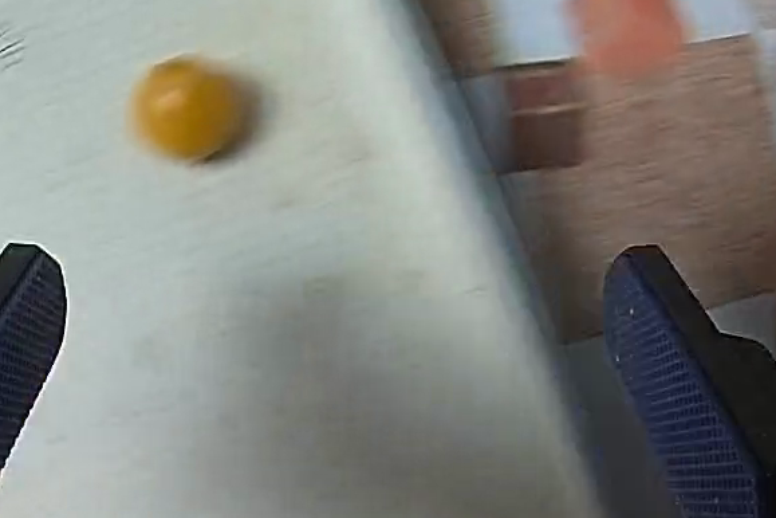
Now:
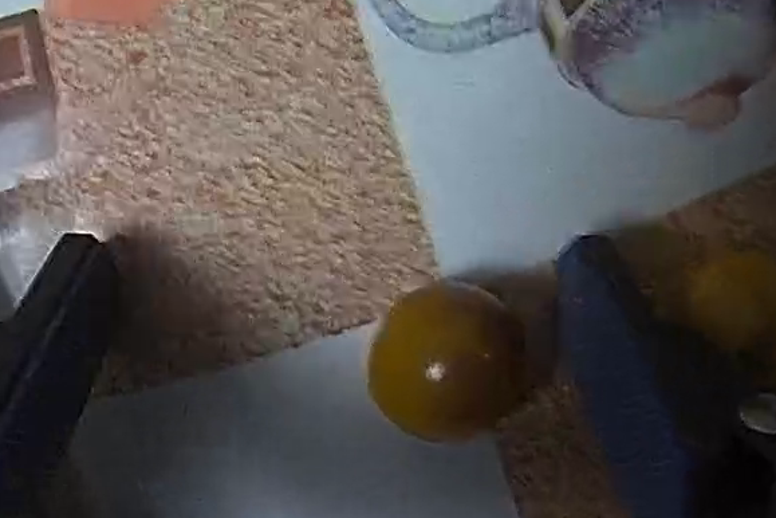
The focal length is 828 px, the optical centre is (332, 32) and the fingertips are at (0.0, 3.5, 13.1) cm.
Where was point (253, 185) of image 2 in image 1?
[710, 196]
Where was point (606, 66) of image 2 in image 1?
out of view
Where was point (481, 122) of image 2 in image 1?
out of view
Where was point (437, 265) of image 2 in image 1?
out of view
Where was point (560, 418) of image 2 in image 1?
out of view
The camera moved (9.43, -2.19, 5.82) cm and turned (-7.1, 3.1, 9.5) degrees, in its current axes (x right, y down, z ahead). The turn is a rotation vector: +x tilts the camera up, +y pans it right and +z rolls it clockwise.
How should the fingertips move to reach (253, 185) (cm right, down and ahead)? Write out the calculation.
In image 1: (710, 196)
Lens distortion: too large to triangulate
Estimated depth ≈ 12.6 cm
Right of the camera = (x - centre x) · depth / focal length = (253 - 332) · 12.6 / 828 = -1.2 cm
Down from the camera = (y - centre y) · depth / focal length = (185 - 32) · 12.6 / 828 = 2.3 cm
From the fingertips = (right, down, depth) - fingertips = (-1.2, 2.3, 12.6) - (0.0, 3.5, 13.1) = (-1.2, -1.2, -0.5) cm
If I closed now, would that point be between the fingertips? maybe
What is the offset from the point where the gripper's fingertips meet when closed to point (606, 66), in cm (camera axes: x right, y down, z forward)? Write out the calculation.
In image 1: out of view, so can't triangulate
Estimated depth ≈ 12.9 cm
Right of the camera = (x - centre x) · depth / focal length = (606 - 332) · 12.9 / 828 = 4.3 cm
Down from the camera = (y - centre y) · depth / focal length = (66 - 32) · 12.9 / 828 = 0.5 cm
From the fingertips = (right, down, depth) - fingertips = (4.3, 0.5, 12.9) - (0.0, 3.5, 13.1) = (4.3, -3.0, -0.2) cm
If I closed now, would that point be between the fingertips? no
